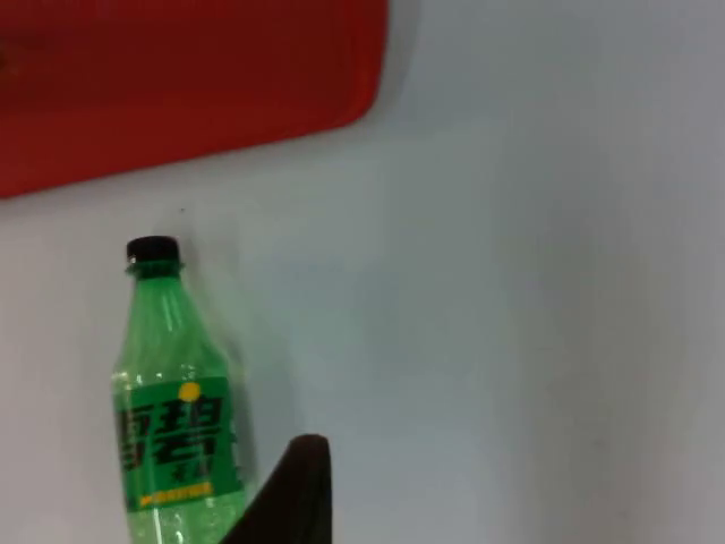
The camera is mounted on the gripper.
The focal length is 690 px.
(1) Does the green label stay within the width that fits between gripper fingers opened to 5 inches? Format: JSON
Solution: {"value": true}
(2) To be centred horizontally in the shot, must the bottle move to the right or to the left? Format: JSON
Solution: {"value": "right"}
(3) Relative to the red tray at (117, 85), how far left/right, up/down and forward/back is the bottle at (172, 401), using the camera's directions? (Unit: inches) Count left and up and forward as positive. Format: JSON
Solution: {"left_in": -2.6, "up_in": -7.7, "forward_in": -4.2}
